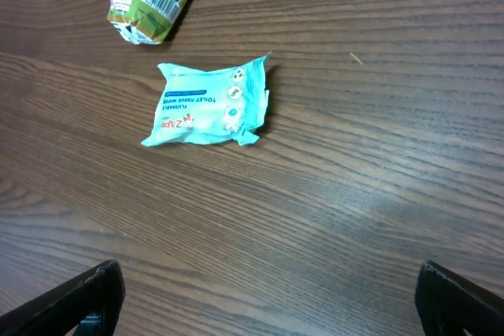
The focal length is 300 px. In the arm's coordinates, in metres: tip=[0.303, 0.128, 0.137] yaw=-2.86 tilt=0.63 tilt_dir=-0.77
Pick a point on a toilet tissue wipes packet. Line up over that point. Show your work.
Toilet tissue wipes packet: pixel (213, 103)
Going straight down, the gripper lands at: (333, 232)
Gap right in the image ≈ -0.095 m
Gap up in the image ≈ 0.104 m
Image right, in the arm's axes = (cos(yaw), sin(yaw)) = (cos(-2.86), sin(-2.86)) = (-0.961, -0.278)
Image up, in the arm's axes = (-sin(yaw), cos(yaw)) = (0.278, -0.961)
Move = gap right * image right + gap up * image up = -0.095 * (-0.961, -0.278) + 0.104 * (0.278, -0.961) = (0.120, -0.074) m
Goal = tip + move = (0.303, 0.128) + (0.120, -0.074) = (0.423, 0.054) m
Distance to move = sqrt(0.120^2 + (-0.074)^2) = 0.141 m
Lined up before the move (within 0.02 m)? 0.141 >= 0.02, so no
